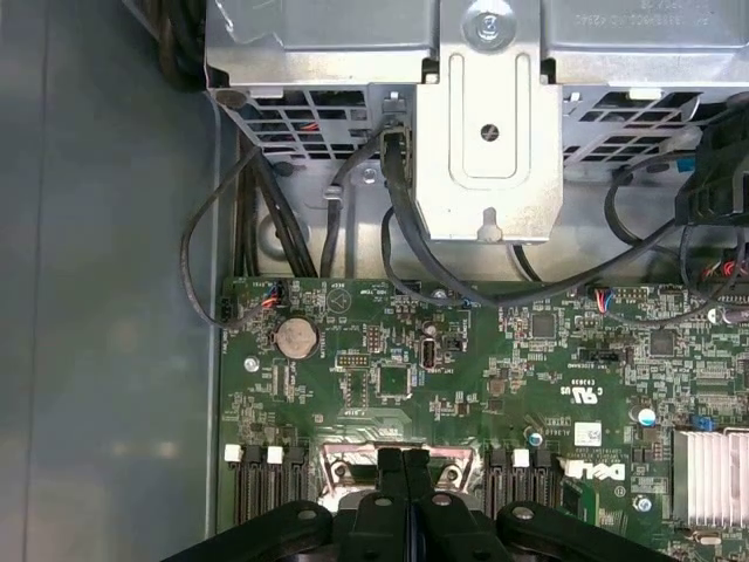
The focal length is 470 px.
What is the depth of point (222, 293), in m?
0.239
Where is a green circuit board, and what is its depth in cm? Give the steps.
Location: (349, 368)
Edges: (220, 398), (718, 430)
Size in pixels = √((718 - 220)² + (430 - 398)²) = 499 px
Real size ≈ 24.7 cm
Depth = focal length · real size / size in pixels = 470 · 24.7 / 499 = 23.3 cm
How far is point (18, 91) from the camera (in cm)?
11.3
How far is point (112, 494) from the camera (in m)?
0.151
